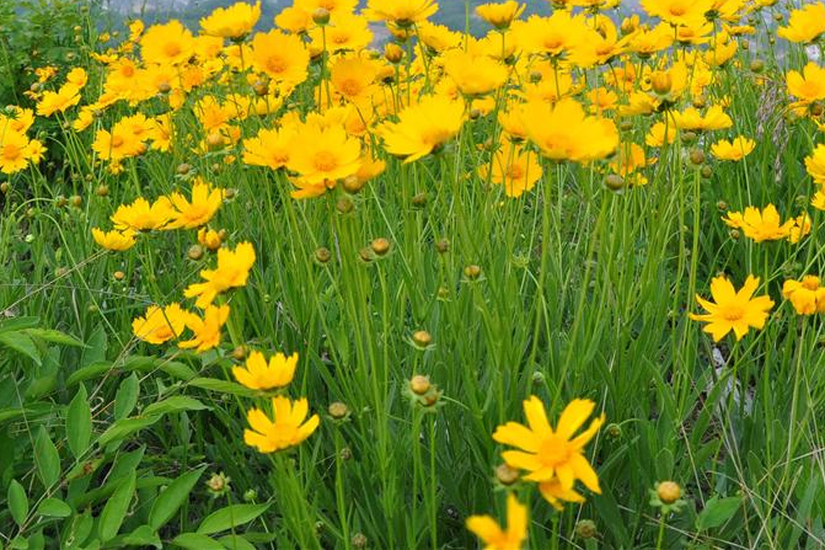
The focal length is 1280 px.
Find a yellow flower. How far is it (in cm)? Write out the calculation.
Position in the image: (552, 444)
Edge pixels: (492, 432), (583, 452)
Span in the image = sqrt((583 - 492)**2 + (452 - 432)**2) = 93 px
Actual span ~ 5.2 cm
Distance = focal length * actual span / span in the image = 1280 * 5.2 / 93 = 71.6 cm
